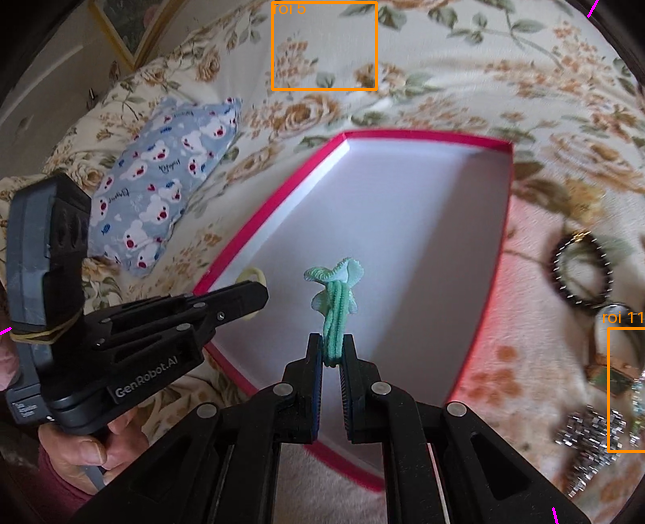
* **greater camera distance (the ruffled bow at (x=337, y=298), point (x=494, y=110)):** point (x=494, y=110)
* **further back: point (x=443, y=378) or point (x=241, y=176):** point (x=241, y=176)
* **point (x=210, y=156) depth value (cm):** 55.8
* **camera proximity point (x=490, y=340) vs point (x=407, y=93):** point (x=490, y=340)
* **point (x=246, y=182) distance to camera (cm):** 42.6
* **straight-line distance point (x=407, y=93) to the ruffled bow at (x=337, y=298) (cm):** 44.9
